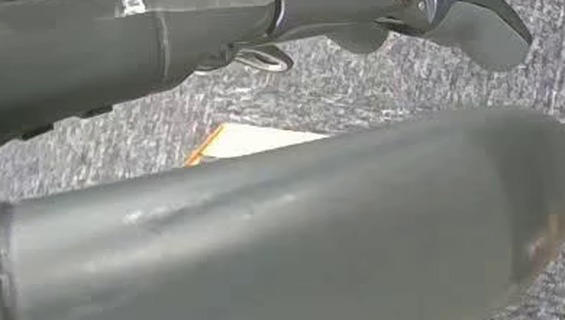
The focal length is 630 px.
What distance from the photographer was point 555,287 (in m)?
0.555

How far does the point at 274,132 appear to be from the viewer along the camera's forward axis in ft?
2.473

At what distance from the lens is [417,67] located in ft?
2.252

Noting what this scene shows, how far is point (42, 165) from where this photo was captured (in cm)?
84.8

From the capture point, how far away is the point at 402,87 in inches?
27.23

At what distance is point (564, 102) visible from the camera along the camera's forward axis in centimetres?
59.0

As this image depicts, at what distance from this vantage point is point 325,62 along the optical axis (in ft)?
2.436

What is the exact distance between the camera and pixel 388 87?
2.299 ft

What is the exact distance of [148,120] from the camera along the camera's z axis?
0.815 metres
